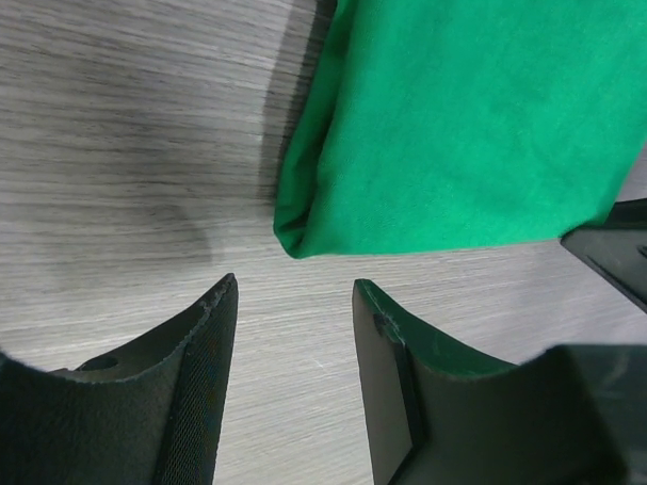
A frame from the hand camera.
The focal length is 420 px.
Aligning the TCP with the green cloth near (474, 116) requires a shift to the right.
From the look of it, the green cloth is 16 centimeters from the camera.
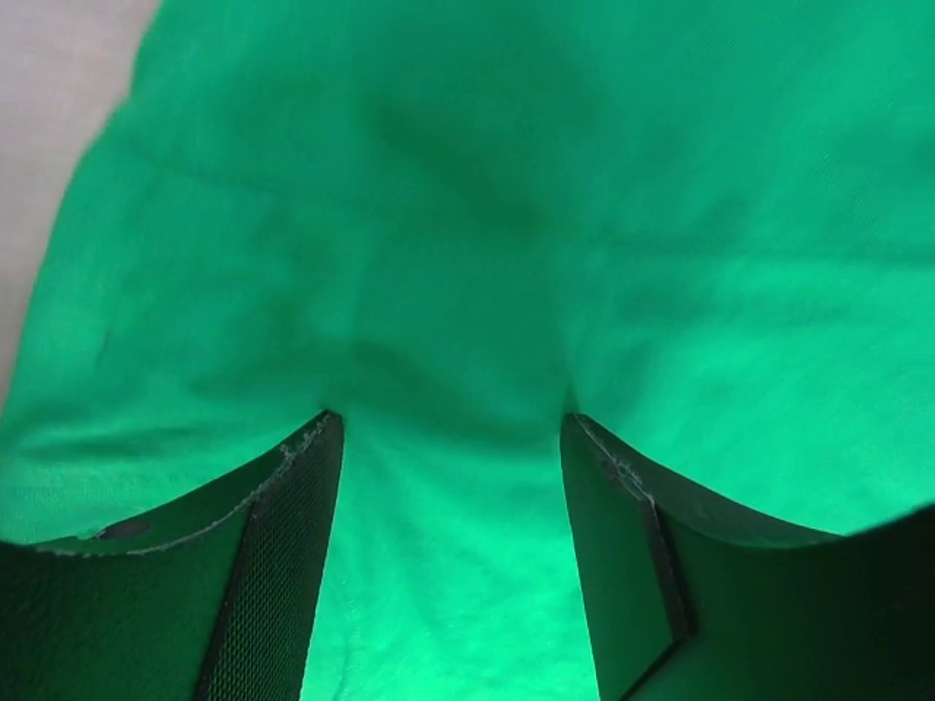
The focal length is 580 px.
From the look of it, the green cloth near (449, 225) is 13 centimeters from the camera.
